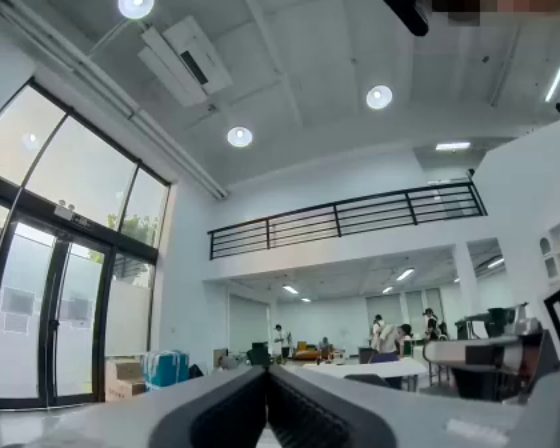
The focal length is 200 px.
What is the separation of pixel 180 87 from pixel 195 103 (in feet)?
1.291

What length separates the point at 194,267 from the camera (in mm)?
3932

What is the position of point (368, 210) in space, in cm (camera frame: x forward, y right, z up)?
(387.2, 173.5, 30.9)

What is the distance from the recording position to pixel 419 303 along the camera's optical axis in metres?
6.139

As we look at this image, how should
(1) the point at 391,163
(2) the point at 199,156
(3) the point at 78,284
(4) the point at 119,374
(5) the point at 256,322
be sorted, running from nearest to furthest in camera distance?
1. (4) the point at 119,374
2. (3) the point at 78,284
3. (1) the point at 391,163
4. (2) the point at 199,156
5. (5) the point at 256,322

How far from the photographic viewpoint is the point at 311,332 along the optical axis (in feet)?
21.489

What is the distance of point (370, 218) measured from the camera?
3779mm

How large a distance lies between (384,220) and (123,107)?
5.009 meters

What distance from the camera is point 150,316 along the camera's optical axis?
9.342 feet

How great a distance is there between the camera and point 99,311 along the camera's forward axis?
2.032 m

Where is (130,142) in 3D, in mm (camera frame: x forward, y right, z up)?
(3087, -2655, 1615)

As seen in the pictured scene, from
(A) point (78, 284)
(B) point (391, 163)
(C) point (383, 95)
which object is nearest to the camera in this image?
(A) point (78, 284)

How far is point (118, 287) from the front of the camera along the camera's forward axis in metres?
2.467

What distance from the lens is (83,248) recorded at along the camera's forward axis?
209.3cm

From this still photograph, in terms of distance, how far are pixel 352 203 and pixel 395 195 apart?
85.3cm

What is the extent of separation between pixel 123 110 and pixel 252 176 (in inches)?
119.28

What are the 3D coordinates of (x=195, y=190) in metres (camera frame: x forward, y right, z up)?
(4.598, -1.991, 0.860)

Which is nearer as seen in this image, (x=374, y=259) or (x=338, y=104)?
(x=374, y=259)

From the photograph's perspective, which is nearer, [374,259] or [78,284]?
[78,284]

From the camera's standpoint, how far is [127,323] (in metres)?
2.401

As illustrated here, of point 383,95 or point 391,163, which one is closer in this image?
point 383,95

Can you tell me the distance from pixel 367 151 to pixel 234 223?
344.0 cm

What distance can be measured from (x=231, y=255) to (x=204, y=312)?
139.9 cm
